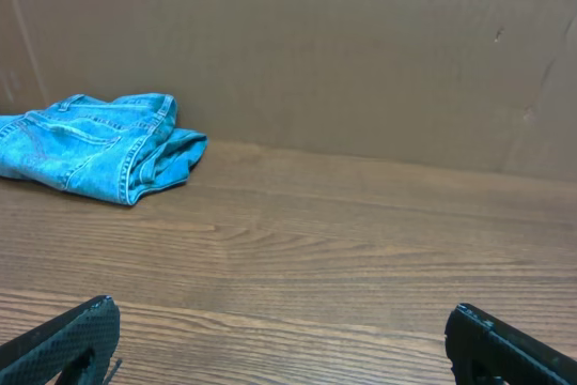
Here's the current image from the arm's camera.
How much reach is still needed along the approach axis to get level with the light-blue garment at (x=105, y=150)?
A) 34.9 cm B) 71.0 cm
A)
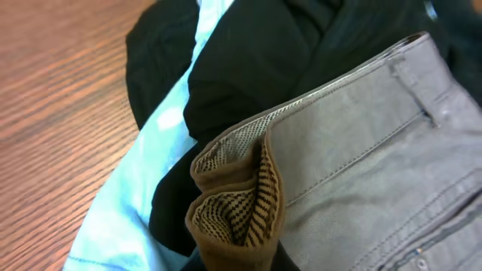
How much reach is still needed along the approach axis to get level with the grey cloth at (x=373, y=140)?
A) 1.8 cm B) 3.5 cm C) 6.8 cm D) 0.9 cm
C)
